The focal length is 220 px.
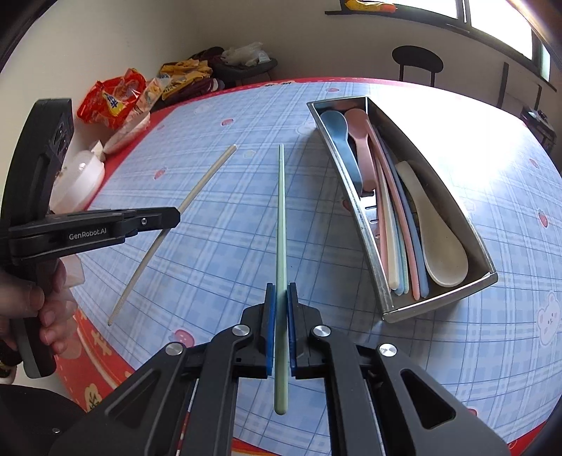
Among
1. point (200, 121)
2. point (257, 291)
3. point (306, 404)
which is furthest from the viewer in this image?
point (200, 121)

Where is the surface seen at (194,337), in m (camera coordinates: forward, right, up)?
(0.162, -0.075, -0.092)

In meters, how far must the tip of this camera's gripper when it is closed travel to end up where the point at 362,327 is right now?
0.069

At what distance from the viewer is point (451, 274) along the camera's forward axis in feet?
0.397

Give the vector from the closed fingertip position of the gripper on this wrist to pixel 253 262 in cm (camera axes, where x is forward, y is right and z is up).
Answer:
(6.2, -2.5, 1.0)

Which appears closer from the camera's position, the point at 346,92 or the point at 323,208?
the point at 323,208

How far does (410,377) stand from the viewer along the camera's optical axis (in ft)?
0.161

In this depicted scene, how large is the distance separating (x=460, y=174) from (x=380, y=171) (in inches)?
4.64

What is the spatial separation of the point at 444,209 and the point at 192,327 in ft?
0.805

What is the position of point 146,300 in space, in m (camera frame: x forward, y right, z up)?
(0.194, -0.145, -0.073)

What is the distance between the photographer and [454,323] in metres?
0.117

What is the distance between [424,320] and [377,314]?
0.131 ft

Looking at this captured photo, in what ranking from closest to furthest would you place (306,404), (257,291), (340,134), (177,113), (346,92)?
1. (306,404)
2. (257,291)
3. (340,134)
4. (346,92)
5. (177,113)

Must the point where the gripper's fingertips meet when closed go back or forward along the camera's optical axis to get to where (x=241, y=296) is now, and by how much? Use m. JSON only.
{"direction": "forward", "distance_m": 0.046}

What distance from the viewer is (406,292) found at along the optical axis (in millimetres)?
141

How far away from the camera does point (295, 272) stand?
6.95 inches

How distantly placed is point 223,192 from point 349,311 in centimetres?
19.4

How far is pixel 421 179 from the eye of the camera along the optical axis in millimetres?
175

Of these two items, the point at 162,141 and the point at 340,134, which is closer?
the point at 340,134

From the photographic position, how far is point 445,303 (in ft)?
0.317

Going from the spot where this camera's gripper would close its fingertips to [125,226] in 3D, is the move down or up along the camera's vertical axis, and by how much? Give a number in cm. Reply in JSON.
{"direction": "up", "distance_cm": 4.1}

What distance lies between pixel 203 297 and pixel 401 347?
171mm

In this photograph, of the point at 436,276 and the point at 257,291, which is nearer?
the point at 436,276

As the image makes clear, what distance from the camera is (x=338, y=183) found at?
22.0 centimetres

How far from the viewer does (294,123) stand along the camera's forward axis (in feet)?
1.009

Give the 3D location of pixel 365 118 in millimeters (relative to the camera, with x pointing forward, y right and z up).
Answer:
(244, 115, 155)

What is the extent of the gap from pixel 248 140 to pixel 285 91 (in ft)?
0.677
